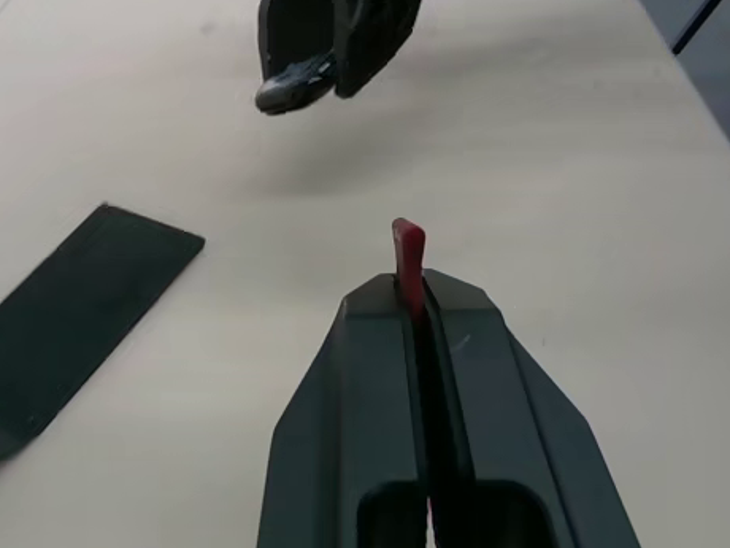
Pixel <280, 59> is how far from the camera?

20.3 centimeters

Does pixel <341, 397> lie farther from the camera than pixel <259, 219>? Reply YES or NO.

NO

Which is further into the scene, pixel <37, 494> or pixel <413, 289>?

pixel <37, 494>

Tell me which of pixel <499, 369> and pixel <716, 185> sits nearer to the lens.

pixel <499, 369>

